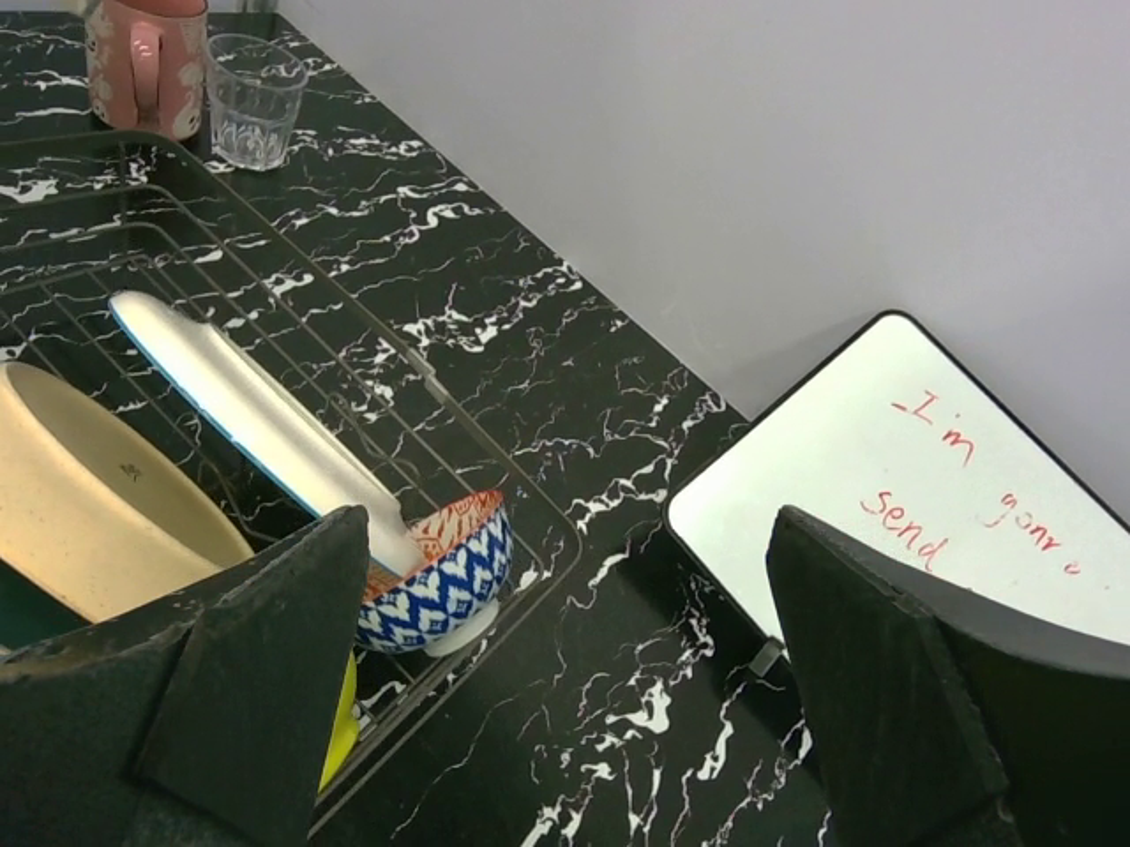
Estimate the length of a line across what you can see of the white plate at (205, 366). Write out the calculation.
Physical size ≈ 17.8 cm
Edge pixels: (126, 292), (417, 565)
Apparent size = √((417 - 126)² + (565 - 292)²) = 399 px
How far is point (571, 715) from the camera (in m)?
0.45
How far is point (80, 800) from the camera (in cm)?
6.4
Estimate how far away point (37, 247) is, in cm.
49.6
